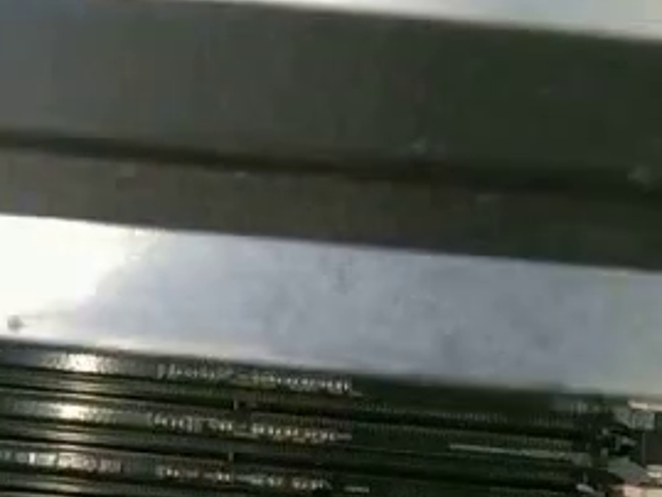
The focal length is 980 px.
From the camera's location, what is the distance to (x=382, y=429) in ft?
0.641

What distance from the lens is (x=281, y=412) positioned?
19.6cm

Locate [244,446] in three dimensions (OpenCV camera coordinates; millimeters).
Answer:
(-17, 40, 196)

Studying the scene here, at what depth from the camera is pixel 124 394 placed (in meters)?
0.197

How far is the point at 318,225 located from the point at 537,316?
0.040 ft

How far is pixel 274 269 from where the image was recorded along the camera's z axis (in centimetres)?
5.1

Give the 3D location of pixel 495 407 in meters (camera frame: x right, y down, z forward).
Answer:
(0.032, 0.031, 0.191)

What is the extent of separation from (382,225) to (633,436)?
0.149 meters

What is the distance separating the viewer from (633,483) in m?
0.183

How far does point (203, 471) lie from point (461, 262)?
6.10 inches

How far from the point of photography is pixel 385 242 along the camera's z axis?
5.0cm

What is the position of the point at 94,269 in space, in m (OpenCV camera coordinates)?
(-0.012, 0.001, 0.051)

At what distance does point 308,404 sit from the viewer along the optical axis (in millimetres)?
195

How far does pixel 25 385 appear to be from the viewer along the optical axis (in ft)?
0.644

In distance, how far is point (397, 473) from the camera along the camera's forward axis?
19.5 centimetres
